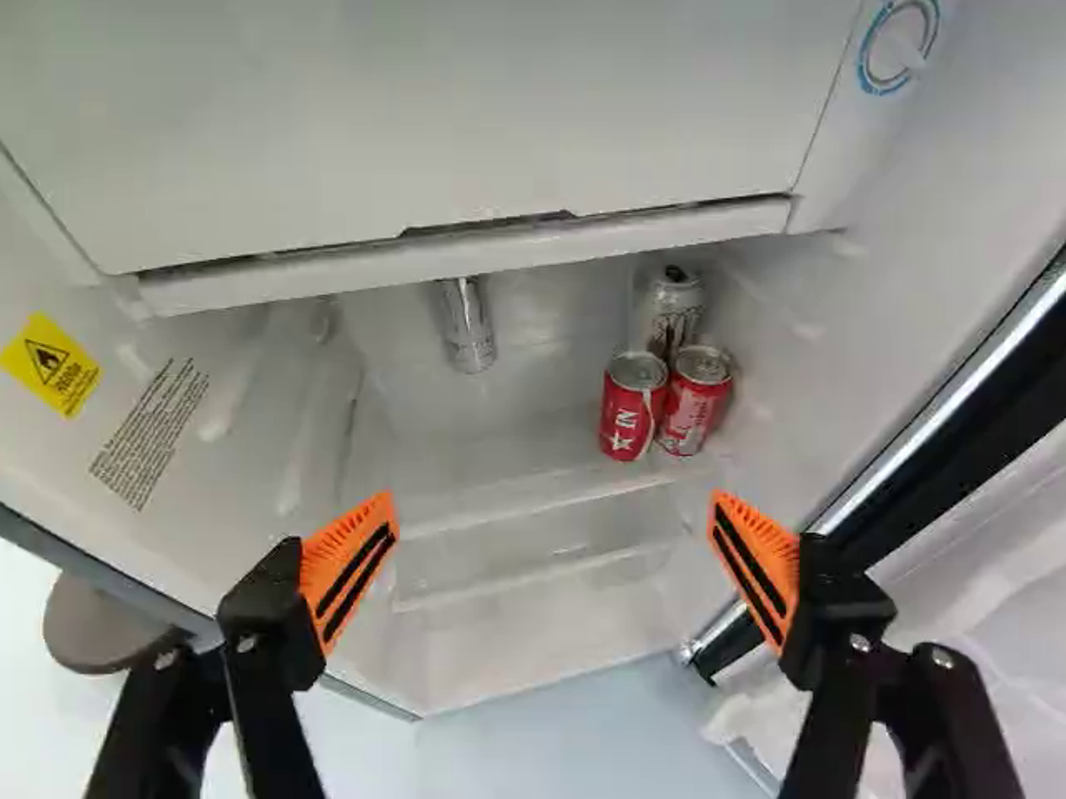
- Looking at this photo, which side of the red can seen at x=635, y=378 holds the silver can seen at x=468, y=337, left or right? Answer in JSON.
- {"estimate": "left"}
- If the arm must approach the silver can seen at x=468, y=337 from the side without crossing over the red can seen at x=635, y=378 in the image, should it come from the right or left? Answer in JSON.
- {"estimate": "left"}
